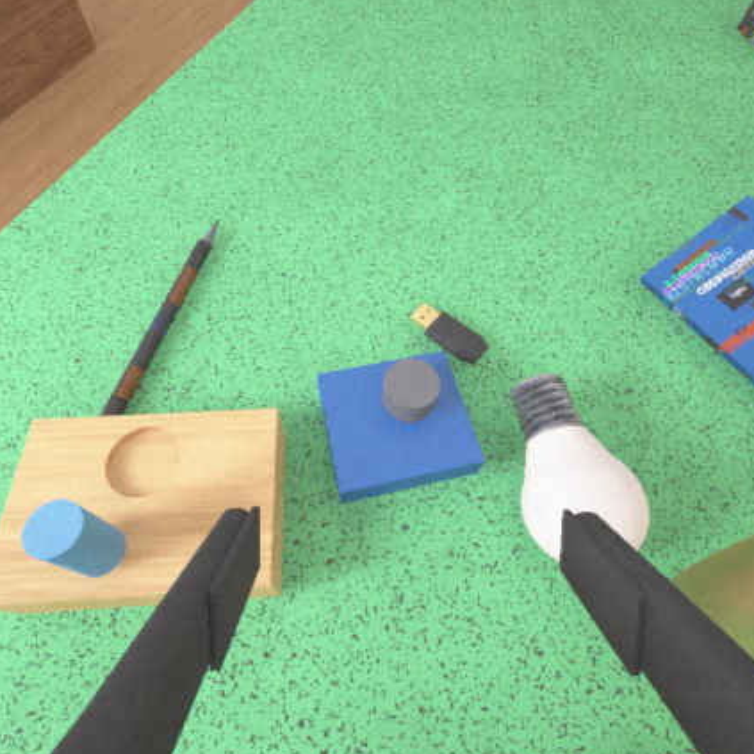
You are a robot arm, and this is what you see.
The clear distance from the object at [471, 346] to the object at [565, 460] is 3 centimeters.
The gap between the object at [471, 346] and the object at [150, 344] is 13 centimeters.
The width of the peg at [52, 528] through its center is 2 centimeters.
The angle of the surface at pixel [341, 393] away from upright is 90 deg.
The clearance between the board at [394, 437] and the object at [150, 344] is 9 centimeters.
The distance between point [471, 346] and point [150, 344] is 17 centimeters.
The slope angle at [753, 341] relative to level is 31 deg.
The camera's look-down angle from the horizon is 61 deg.
